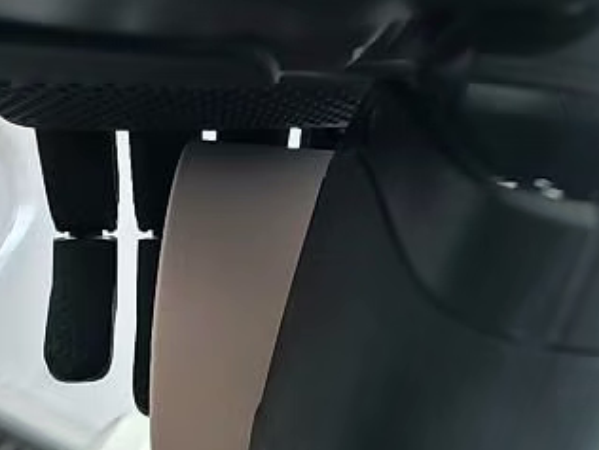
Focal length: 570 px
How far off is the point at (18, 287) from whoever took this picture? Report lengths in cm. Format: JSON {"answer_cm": 77.1}
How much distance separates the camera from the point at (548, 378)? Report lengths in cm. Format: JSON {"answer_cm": 5.6}
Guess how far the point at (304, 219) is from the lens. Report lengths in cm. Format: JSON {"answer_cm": 9.8}
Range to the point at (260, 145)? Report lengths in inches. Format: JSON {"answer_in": 4.2}
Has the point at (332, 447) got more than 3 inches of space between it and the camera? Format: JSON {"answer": false}
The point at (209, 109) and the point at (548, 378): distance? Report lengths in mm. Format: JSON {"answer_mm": 62}
